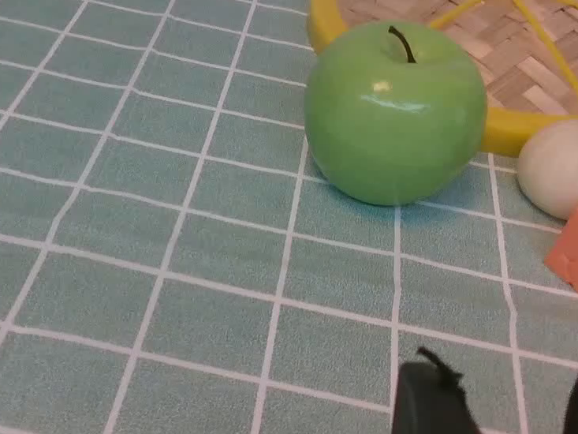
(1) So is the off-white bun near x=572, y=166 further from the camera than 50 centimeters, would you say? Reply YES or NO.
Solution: NO
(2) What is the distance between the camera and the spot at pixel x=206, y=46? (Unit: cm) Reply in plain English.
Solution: Somewhere near 40.5 centimeters.
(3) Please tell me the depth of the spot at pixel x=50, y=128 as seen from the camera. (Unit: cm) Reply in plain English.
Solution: The camera is 32.9 centimeters from the spot at pixel x=50, y=128.
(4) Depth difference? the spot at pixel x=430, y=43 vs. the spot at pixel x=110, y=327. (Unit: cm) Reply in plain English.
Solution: The spot at pixel x=430, y=43 sits 5.8 centimeters further back.
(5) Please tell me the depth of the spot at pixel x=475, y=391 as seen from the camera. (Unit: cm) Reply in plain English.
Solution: The depth is 27.1 centimeters.
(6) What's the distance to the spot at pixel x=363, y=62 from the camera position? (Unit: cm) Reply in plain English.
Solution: About 29.8 centimeters.
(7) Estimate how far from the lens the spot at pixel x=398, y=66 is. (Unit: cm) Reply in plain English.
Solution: It's about 29.6 centimeters away.
